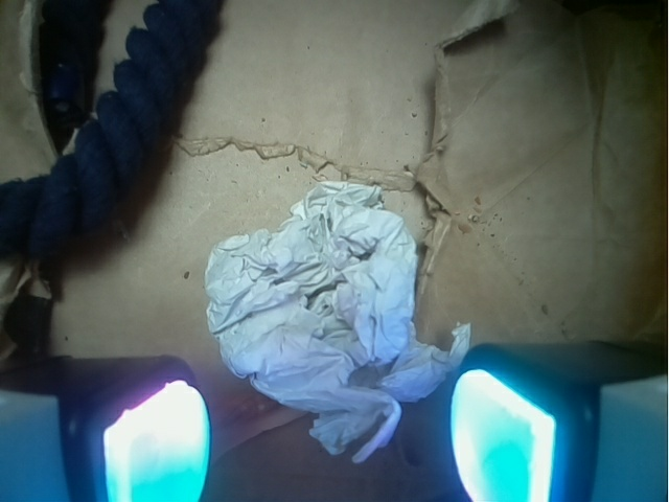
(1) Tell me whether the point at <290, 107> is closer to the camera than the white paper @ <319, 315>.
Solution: No.
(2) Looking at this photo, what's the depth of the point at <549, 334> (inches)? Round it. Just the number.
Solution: 4
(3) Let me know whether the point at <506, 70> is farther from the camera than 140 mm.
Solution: No.
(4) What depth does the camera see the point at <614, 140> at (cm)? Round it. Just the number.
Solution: 10
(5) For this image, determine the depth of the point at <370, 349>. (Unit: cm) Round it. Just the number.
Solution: 6
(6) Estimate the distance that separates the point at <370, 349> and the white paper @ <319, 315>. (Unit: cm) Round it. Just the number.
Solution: 1
